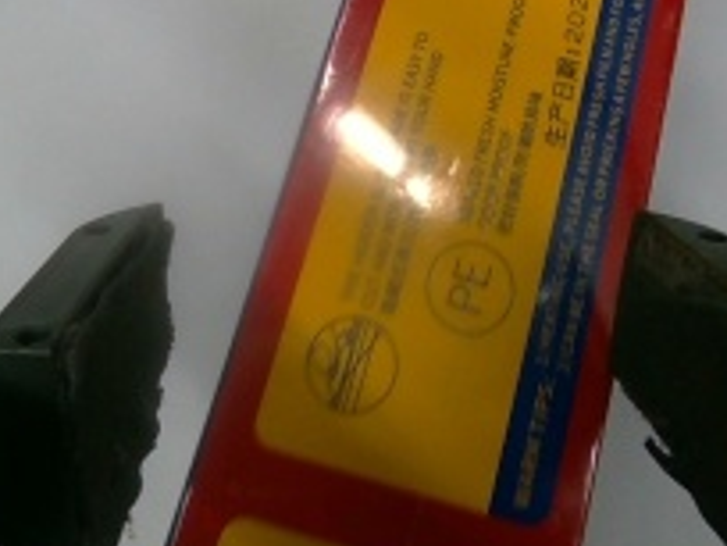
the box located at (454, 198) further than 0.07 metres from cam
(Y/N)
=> Y
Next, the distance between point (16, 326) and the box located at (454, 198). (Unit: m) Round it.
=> 0.06
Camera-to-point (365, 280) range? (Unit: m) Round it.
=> 0.11
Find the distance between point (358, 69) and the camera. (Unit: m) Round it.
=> 0.11
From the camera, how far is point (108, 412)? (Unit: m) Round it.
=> 0.08
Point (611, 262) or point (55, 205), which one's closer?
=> point (611, 262)
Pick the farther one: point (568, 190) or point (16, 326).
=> point (568, 190)
